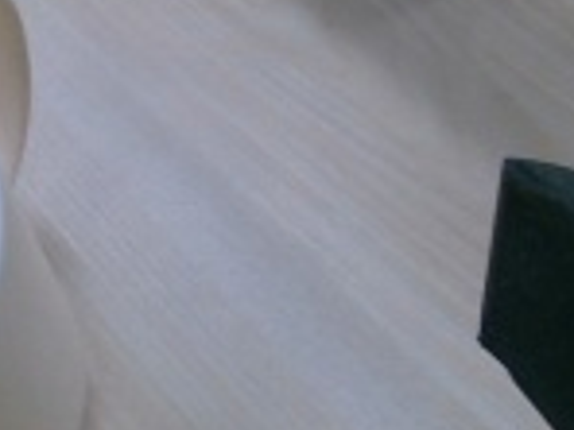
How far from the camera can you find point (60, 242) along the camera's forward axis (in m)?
0.21

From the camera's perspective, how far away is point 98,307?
202 mm

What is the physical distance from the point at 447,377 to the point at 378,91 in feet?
0.25

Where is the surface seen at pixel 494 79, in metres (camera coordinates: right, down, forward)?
(0.054, -0.037, 0.239)

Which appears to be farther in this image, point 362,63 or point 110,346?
point 362,63

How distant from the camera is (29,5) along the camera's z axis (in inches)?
9.37

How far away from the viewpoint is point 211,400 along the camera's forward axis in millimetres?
196

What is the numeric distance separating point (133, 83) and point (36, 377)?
0.359 ft

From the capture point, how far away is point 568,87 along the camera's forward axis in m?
0.24

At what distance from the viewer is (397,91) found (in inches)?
9.27

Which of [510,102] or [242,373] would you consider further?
[510,102]

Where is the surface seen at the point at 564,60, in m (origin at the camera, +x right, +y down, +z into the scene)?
(0.073, -0.042, 0.244)

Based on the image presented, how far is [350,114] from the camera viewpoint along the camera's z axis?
231mm

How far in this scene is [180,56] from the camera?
0.23 meters

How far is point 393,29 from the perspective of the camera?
0.801ft

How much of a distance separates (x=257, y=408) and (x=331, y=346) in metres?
0.02

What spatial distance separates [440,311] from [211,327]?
54 millimetres

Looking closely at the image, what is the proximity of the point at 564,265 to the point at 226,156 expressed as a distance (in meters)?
0.14

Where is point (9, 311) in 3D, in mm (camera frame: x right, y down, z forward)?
(-39, 14, 115)

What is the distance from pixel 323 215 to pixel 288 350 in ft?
0.12
